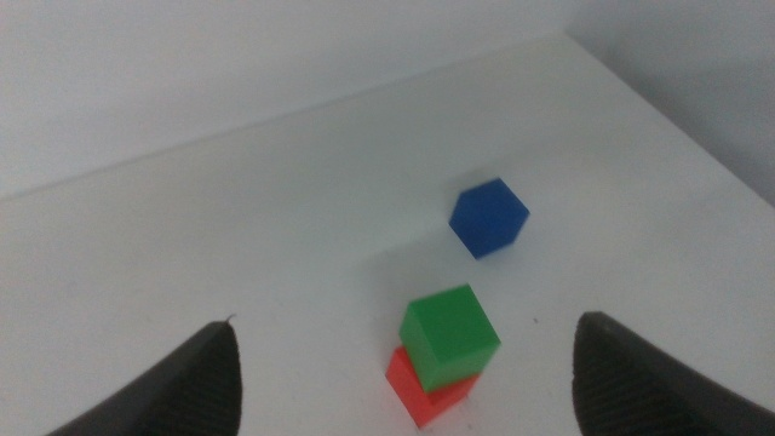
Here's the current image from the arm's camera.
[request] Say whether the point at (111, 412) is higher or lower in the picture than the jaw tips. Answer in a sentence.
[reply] The point at (111, 412) is lower in the picture.
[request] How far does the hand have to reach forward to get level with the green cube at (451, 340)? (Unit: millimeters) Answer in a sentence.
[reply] Along the tool axis, the green cube at (451, 340) sits beyond the tool tip by 229 millimeters.
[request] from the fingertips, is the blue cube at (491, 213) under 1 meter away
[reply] yes
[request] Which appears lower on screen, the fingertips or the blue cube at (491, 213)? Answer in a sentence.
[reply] In the image, the fingertips appear lower than the blue cube at (491, 213).
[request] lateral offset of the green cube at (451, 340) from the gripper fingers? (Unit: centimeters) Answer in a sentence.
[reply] Taken left-right from the claw, the green cube at (451, 340) is located 4.1 centimeters right.
